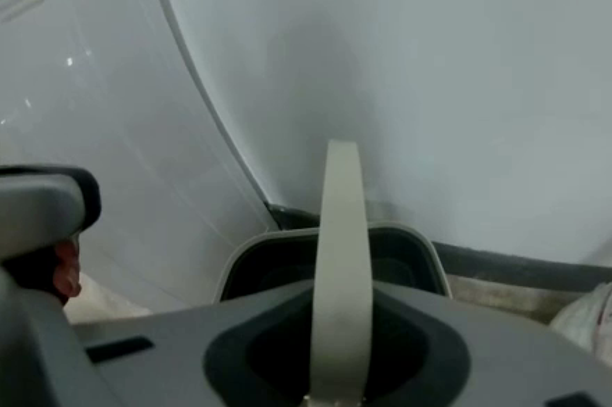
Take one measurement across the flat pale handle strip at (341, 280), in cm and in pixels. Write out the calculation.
True size ~ 2.5 cm
Edge pixels: (315, 279), (371, 282)
Size in the image = sqrt((371 - 315)**2 + (282 - 279)**2) = 56 px
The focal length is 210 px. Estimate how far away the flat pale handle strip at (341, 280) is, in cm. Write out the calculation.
Depth = focal length * true size / size in the image = 210 * 2.5 / 56 = 9.4 cm
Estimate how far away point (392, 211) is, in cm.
31.2
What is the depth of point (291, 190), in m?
0.38
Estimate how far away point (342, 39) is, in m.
0.16
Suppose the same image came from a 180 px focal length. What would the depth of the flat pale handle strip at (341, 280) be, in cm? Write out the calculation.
Depth = focal length * true size / size in the image = 180 * 2.5 / 56 = 8.0 cm
